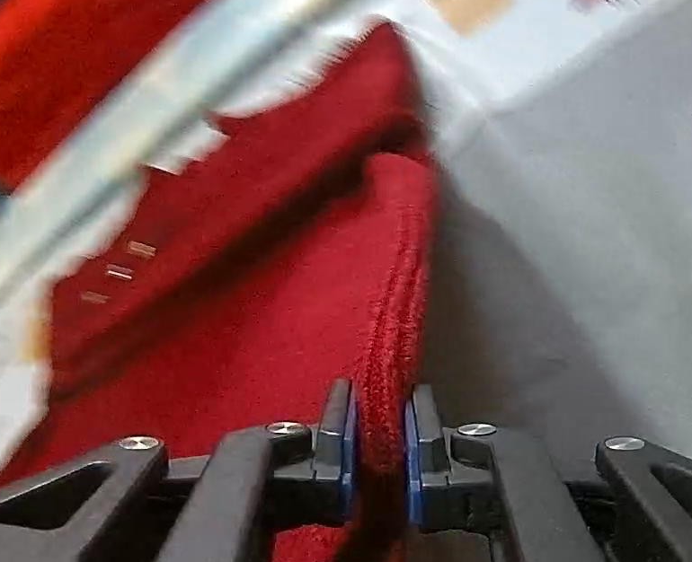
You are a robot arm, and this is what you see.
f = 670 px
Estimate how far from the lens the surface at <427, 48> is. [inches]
22.4 in.
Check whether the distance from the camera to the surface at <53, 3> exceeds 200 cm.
Nope.
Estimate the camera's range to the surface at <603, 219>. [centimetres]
35.9 cm.
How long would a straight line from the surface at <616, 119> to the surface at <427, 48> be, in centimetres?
23.0 cm.
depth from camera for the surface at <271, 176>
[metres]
0.539 m.
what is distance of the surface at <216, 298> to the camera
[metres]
0.514 m.
